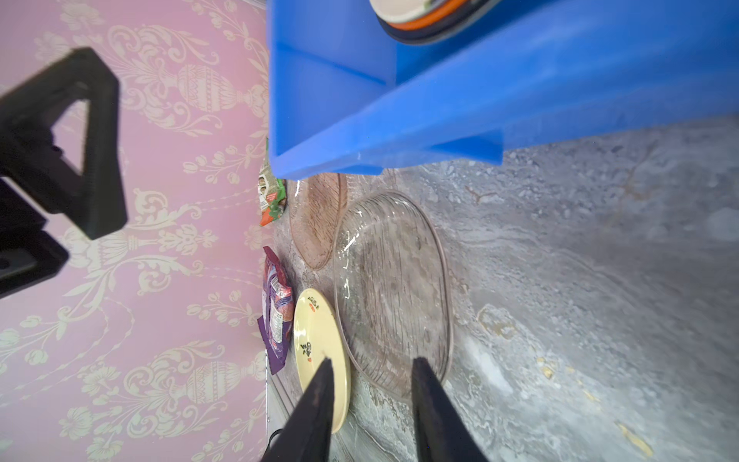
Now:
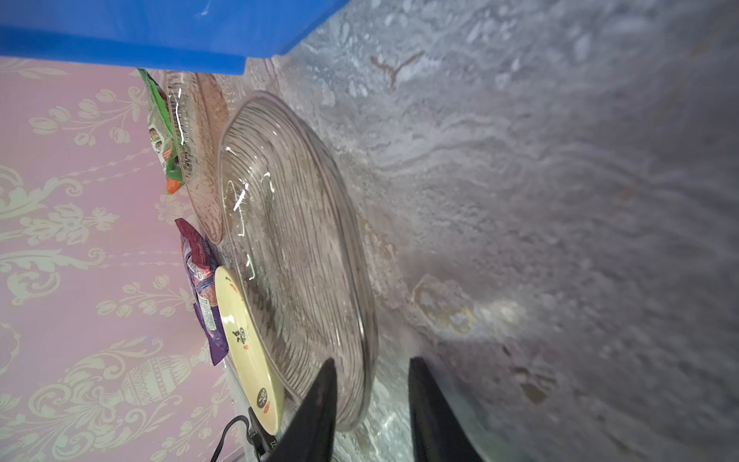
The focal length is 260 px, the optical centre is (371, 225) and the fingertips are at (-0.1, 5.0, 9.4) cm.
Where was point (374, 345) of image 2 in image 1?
[444, 350]
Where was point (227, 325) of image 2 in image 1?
[298, 338]
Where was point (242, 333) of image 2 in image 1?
[308, 347]
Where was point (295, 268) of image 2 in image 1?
[383, 294]
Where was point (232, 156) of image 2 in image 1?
[357, 217]
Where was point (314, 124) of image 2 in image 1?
[420, 208]
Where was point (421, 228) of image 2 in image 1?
[486, 277]
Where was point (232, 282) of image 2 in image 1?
[317, 301]
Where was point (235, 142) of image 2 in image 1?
[359, 209]
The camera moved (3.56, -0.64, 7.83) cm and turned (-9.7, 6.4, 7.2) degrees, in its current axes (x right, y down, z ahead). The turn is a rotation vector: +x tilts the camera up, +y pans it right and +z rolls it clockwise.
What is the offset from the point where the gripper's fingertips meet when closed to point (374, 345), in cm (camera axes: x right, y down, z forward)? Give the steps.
Same point in image 1: (444, 350)
Lens distortion: small
With the camera's turn undone = (444, 350) rotated by (9.7, -6.4, -7.2) degrees = (421, 290)
Disparity in y = 290 - 345 = -55 px
Pixels from centre = 290 - 225 = 65 px
Depth = (focal length * move down - pixels from centre * move ahead) / disparity = (260 * (-0.64) - 65 * 7.83) / (-55) = (-166.4 - 508.95) / (-55) = -675.35 / (-55) = 12.3 cm
Right of the camera ≈ 0.1 cm
Down from the camera ≈ 5.3 cm
Offset = (right, down, depth) - fingertips = (0.1, 5.3, 12.3) - (-0.1, 5.0, 9.4) = (0.2, 0.3, 2.9) cm
Is that point where the fingertips would close? no
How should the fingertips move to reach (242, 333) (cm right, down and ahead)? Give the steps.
Same point in image 1: (308, 347)
Lens distortion: small
With the camera's turn undone = (308, 347) rotated by (9.7, -6.4, -7.2) degrees = (294, 308)
Disparity in x = 294 - 242 = 52 px
Pixels from centre = 294 - 371 = -77 px
Depth = (focal length * move right - pixels from centre * move ahead) / disparity = (260 * 3.56 - (-77) * 7.83) / 52 = (925.6 - (-602.91)) / 52 = 1528.51 / 52 = 29.4 cm
Right of the camera ≈ -14.6 cm
Down from the camera ≈ 11.5 cm
Offset = (right, down, depth) - fingertips = (-14.6, 11.5, 29.4) - (-0.1, 5.0, 9.4) = (-14.5, 6.5, 20.0) cm
Is that point where the fingertips would close? no
